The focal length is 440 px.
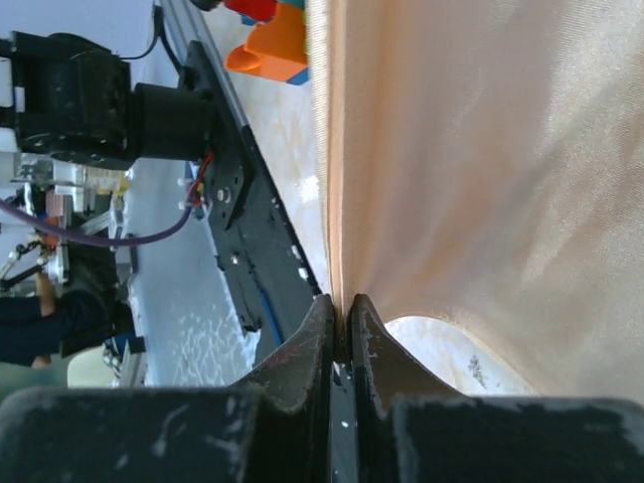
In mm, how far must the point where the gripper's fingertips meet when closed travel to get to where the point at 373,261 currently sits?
24

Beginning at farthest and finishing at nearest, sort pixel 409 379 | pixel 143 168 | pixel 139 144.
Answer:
1. pixel 143 168
2. pixel 139 144
3. pixel 409 379

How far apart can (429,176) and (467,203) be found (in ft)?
0.06

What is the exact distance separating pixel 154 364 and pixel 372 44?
66.1 centimetres

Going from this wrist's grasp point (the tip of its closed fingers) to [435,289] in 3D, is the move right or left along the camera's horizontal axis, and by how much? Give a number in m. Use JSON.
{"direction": "right", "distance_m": 0.038}

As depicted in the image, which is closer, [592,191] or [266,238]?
[592,191]

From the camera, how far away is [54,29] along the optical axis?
0.58m

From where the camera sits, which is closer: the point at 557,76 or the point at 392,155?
the point at 557,76

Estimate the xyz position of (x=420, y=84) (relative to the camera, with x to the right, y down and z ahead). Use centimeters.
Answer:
(3.7, -5.9, 15.9)

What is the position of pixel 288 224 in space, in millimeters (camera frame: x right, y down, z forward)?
(-23, -11, 304)

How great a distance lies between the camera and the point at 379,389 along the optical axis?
0.07 m

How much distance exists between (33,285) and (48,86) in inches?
114.74

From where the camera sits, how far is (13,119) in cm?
30.6

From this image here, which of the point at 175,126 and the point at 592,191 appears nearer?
the point at 592,191

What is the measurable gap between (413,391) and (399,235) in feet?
0.33

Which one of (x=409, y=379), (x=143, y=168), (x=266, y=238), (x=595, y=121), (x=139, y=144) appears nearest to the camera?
(x=409, y=379)

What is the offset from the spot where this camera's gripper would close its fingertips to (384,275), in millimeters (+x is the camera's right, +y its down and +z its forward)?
(16, -8, 21)

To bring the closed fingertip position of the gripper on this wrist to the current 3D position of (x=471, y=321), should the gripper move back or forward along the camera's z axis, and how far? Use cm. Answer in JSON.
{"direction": "forward", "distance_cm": 2.0}

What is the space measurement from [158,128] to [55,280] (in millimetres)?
2856

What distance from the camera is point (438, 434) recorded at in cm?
3.1

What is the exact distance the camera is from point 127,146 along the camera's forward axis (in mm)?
357

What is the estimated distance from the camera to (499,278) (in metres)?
0.16

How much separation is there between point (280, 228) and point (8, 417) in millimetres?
278

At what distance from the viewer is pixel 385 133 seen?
0.16 m

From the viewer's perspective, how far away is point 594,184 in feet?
0.42

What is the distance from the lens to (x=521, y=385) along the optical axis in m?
0.15

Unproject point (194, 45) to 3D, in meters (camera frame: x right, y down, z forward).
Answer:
(-0.124, -0.192, 0.437)
